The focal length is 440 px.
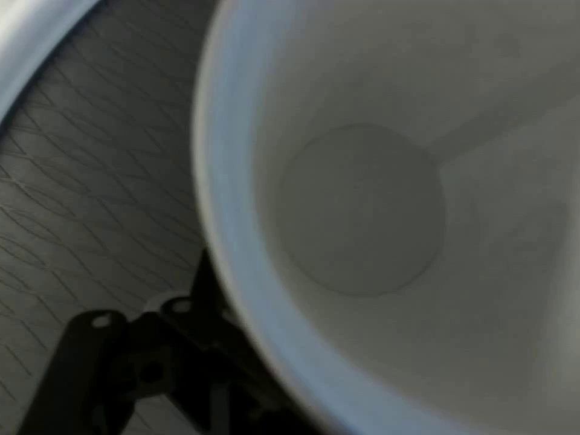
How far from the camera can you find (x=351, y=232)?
0.17 meters

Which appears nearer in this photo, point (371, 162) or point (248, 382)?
point (248, 382)

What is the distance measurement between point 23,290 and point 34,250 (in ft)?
0.05

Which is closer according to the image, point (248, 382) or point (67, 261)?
point (248, 382)

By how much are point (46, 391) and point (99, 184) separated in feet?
0.30

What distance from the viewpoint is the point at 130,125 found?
0.16 metres

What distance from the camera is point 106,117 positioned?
161 millimetres

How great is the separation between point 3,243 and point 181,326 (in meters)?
0.10

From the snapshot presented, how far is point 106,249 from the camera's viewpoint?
0.16m

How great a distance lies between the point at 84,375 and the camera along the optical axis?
8.6cm

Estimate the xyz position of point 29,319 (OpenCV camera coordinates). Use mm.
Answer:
(-94, 37, 154)

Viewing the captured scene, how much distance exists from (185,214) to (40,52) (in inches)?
3.15

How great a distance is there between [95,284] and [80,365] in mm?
73

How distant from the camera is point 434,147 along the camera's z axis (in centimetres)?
17.1

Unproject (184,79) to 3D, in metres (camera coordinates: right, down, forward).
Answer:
(-0.040, -0.052, 0.164)

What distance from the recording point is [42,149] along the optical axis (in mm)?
158

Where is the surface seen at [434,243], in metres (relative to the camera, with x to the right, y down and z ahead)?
(0.054, 0.010, 0.170)

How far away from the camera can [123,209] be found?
0.16m

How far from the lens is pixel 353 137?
0.554 ft

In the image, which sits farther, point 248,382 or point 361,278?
point 361,278

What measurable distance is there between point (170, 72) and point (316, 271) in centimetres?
9.2
